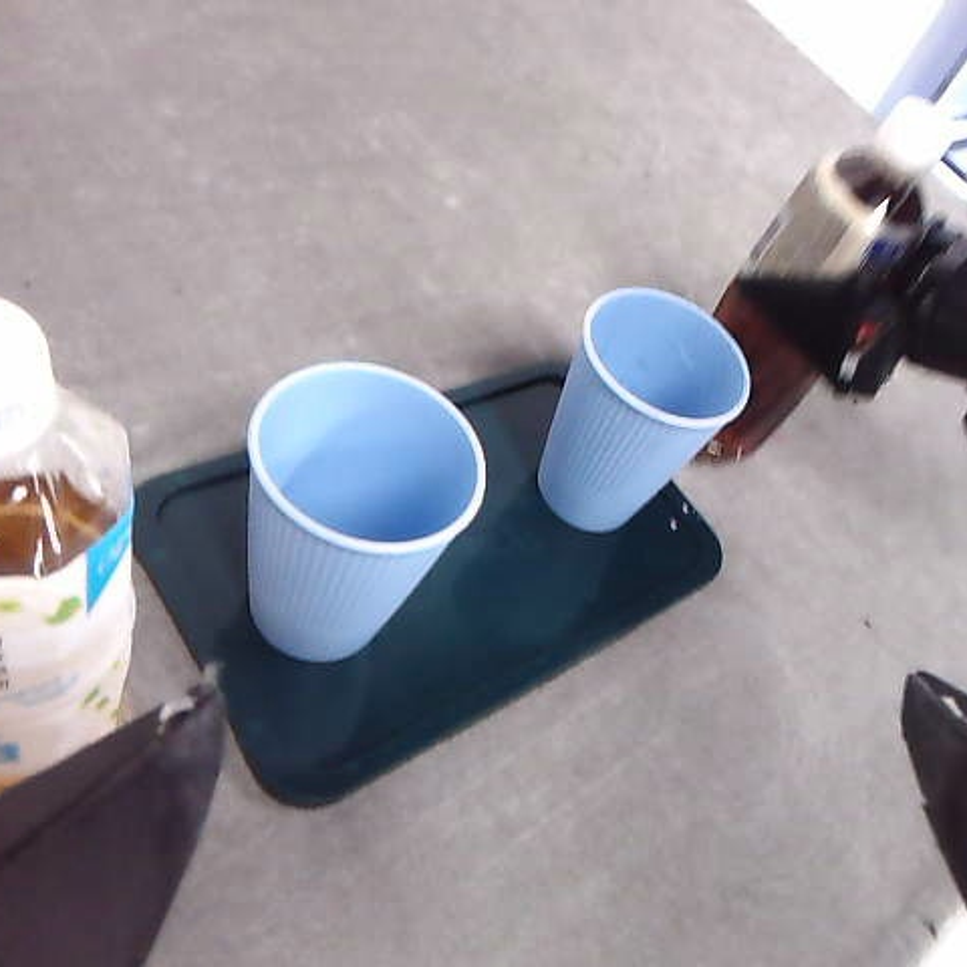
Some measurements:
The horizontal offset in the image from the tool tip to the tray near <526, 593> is 21 mm left.
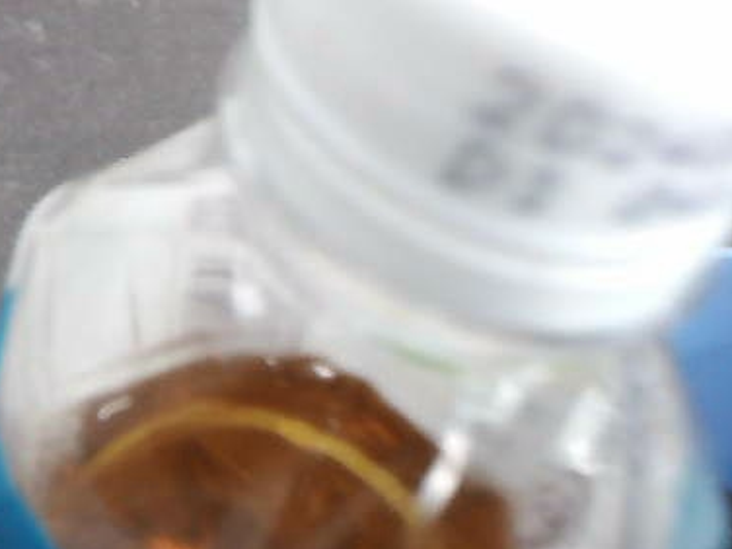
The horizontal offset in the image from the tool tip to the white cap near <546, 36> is 87 mm right.
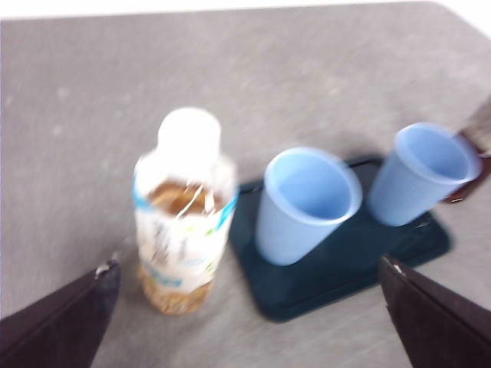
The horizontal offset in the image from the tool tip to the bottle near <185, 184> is 38 mm left.
